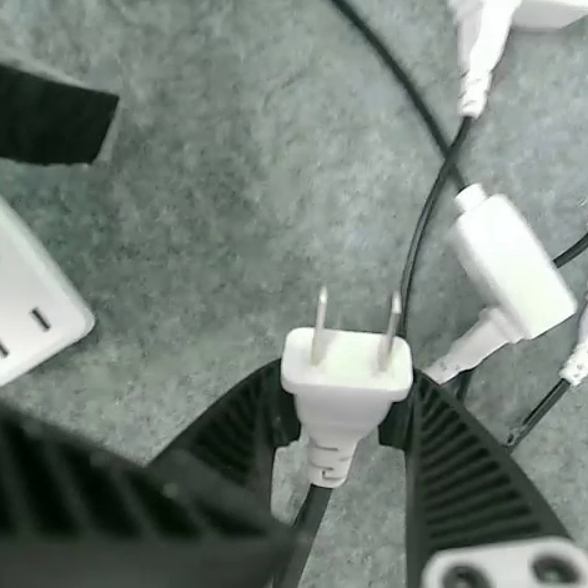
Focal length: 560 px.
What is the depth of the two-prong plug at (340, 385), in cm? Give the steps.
Real size ≈ 2.3 cm
Opposite edges: (294, 395), (412, 371)
Apparent size = √((412 − 294)² + (395 − 371)²) = 120 px
Distance = focal length × real size ÷ apparent size = 560 × 2.3 ÷ 120 = 10.7 cm
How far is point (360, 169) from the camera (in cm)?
20.0
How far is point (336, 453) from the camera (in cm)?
12.7
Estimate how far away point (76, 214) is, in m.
0.17
